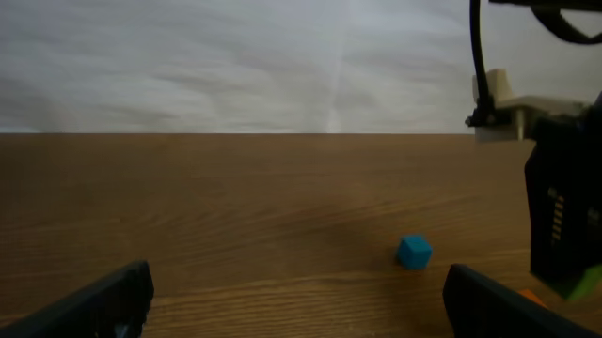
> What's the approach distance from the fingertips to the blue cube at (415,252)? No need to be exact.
Estimated 20 cm.
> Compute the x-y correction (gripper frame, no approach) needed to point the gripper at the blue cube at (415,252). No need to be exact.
It's 12 cm to the right and 16 cm down.
